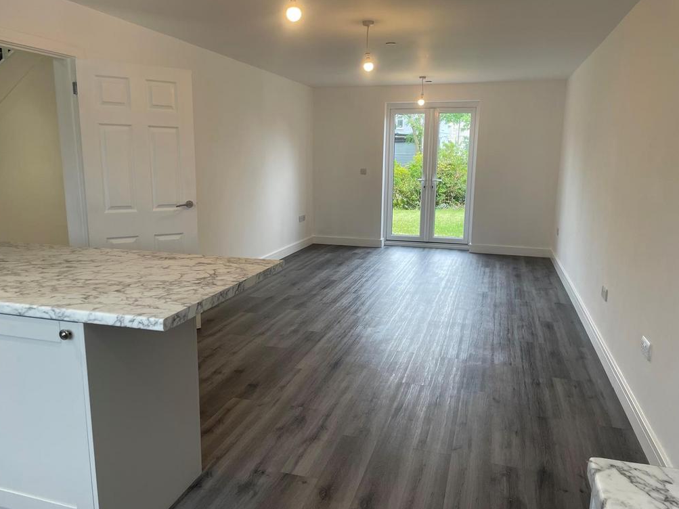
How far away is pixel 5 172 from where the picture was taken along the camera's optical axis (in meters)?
4.36

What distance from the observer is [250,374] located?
3158mm

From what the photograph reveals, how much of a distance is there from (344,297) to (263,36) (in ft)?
8.27

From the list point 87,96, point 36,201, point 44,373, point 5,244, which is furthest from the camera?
point 36,201

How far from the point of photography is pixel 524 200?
22.7 feet

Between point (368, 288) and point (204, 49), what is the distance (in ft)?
9.50

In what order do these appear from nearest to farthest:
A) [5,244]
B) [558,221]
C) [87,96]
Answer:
1. [5,244]
2. [87,96]
3. [558,221]

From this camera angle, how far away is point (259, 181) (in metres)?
5.91

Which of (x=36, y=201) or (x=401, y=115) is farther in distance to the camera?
(x=401, y=115)

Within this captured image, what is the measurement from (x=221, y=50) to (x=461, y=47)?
2.27 meters

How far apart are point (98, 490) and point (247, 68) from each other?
4762mm

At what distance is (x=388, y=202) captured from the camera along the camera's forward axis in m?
7.76

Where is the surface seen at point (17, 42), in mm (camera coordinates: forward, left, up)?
(2893, 1919, 1262)

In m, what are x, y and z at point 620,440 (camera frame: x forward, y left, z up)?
(2.46, -1.41, -0.93)

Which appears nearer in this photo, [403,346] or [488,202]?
[403,346]

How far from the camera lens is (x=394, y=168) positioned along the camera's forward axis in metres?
7.60

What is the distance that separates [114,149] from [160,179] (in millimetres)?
384

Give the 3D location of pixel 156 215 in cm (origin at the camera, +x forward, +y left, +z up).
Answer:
(372, 140, 30)

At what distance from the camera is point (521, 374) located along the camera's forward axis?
320cm

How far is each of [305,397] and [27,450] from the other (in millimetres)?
1476

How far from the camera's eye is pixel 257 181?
5.86 metres

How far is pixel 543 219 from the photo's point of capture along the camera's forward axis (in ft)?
22.6

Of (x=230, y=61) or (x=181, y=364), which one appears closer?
(x=181, y=364)
